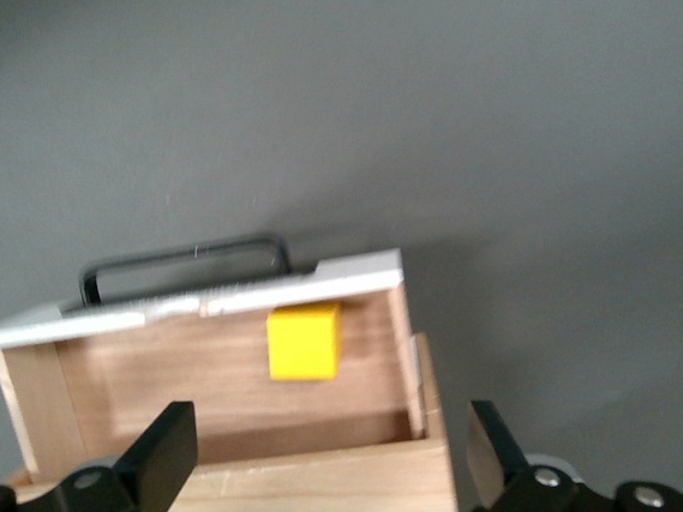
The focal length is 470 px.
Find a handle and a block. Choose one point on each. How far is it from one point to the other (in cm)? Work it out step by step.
Handle: at (204, 246), depth ≈ 49.7 cm
Block: at (304, 332), depth ≈ 33.9 cm
Gap in the image plane ≈ 14.0 cm
Depth gap = 49.7 - 33.9 = 15.8 cm
Total distance = √(gap in the image plane² + depth gap²) = √(14.0² + 15.8²) = 21.1 cm
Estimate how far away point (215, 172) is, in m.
0.48
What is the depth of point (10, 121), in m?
0.48
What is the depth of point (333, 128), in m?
0.47
